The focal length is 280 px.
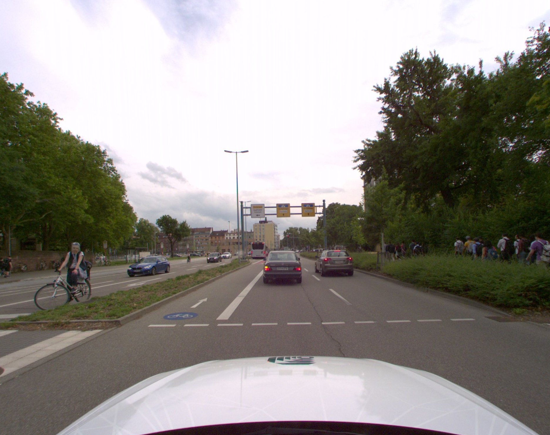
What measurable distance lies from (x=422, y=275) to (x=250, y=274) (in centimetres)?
1020

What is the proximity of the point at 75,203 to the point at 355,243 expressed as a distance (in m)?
54.4

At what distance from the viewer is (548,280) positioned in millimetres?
5810

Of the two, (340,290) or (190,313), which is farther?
(340,290)

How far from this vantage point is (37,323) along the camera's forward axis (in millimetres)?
5677

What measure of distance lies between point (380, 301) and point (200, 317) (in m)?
4.81

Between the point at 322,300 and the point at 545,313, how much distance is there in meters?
4.96

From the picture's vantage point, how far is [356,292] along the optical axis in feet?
30.1

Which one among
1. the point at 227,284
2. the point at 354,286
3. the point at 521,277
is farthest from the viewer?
the point at 227,284

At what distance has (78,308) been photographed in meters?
6.99

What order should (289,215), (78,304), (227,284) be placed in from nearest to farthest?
(78,304) < (227,284) < (289,215)

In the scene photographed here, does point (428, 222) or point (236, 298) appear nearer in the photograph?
point (236, 298)

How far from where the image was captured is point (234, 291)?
990 centimetres

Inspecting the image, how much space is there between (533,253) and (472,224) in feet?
32.4

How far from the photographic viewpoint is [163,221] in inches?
2850

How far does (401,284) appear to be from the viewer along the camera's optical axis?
10914 mm

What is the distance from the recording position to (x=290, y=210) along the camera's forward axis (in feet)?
130

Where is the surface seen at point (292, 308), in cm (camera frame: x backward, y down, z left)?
(-694, 227, -44)

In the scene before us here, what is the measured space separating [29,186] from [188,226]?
169ft

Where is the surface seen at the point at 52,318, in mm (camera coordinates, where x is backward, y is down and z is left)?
(-5945, 2093, 4636)

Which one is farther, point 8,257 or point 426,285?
point 8,257

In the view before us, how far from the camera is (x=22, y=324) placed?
5688 mm

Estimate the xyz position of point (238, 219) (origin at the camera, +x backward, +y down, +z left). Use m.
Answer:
(-31.35, 0.37, 3.92)
